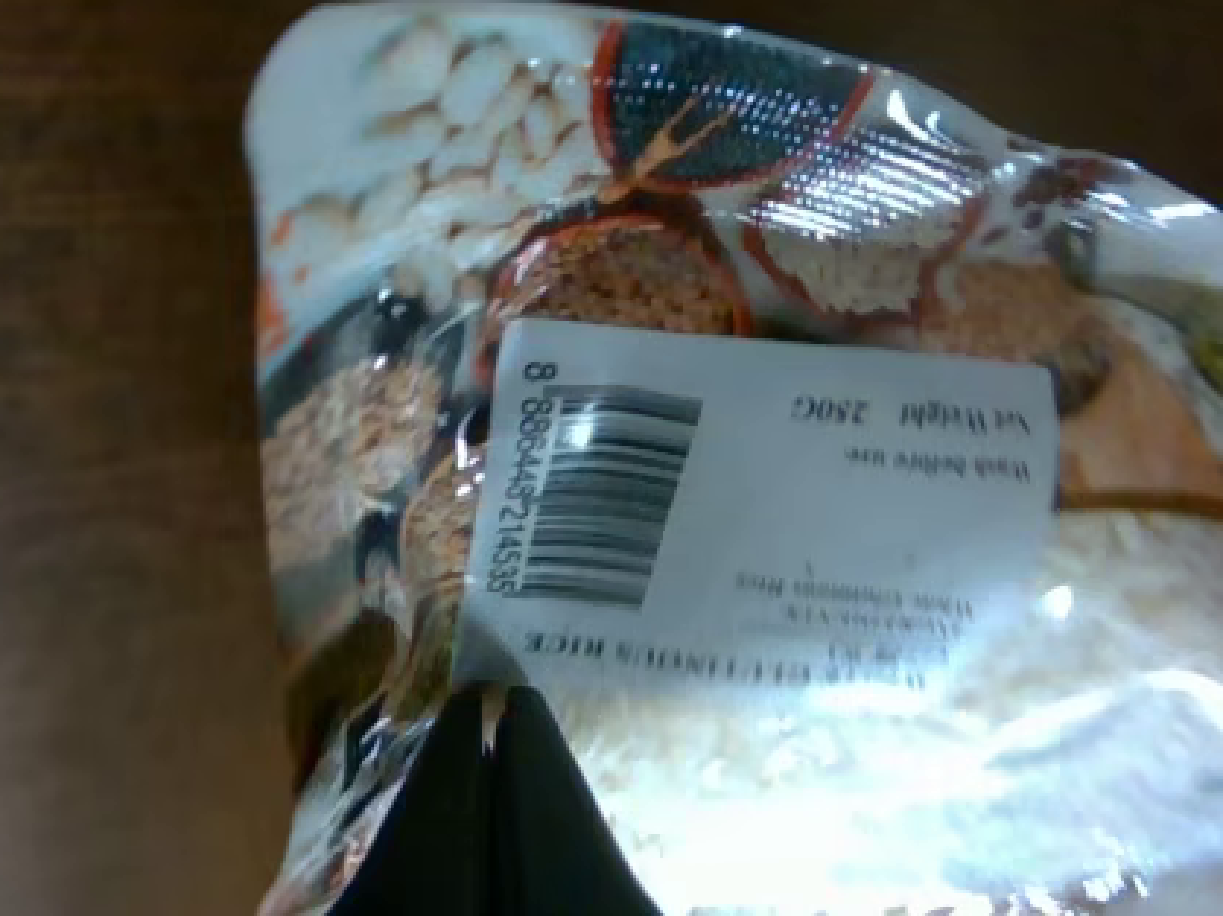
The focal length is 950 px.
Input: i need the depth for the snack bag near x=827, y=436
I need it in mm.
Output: Its depth is about 85 mm.
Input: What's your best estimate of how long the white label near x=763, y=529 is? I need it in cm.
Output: It's 5.3 cm long.
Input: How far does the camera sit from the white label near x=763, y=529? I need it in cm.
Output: Maybe 8.7 cm.
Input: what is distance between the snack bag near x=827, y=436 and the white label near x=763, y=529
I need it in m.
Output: Close to 0.010 m.
